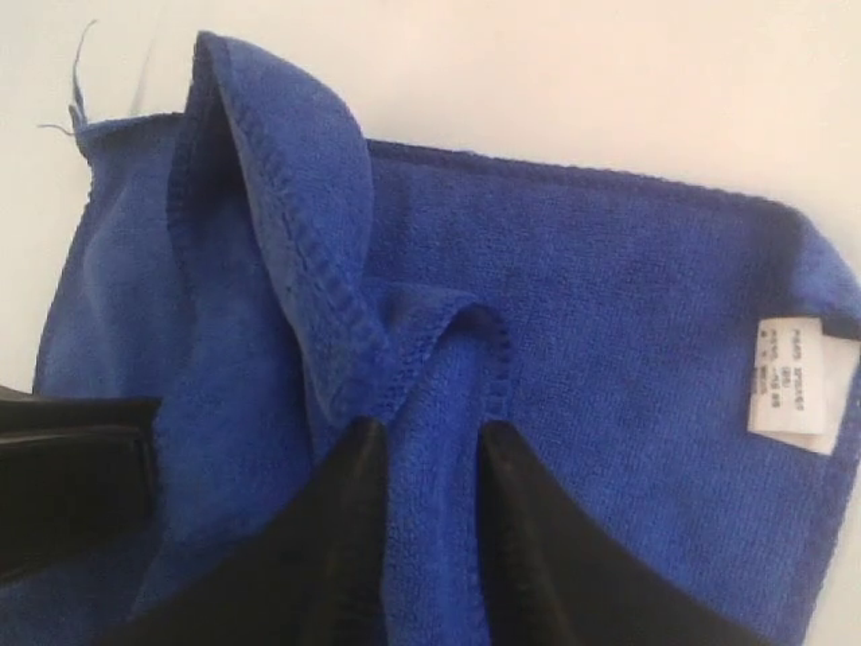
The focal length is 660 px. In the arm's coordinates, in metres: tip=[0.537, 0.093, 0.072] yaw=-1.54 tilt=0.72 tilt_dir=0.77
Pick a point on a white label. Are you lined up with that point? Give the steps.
White label: at (803, 381)
Going straight down, the gripper lands at: (545, 450)
Gap right in the picture ≈ 0.061 m
Gap up in the picture ≈ 0.018 m
Picture right, in the arm's axes = (cos(yaw), sin(yaw)) = (cos(-1.54), sin(-1.54)) = (0.031, -1.000)
Picture up, in the arm's axes = (-sin(yaw), cos(yaw)) = (1.000, 0.031)
Move = gap right * picture right + gap up * picture up = 0.061 * (0.031, -1.000) + 0.018 * (1.000, 0.031) = (0.020, -0.060) m
New position = tip + move = (0.537, 0.093) + (0.020, -0.060) = (0.557, 0.033) m
Length of the move = sqrt(0.020^2 + (-0.060)^2) = 0.063 m
Lined up (within 0.02 m)? 0.063 >= 0.02, so no
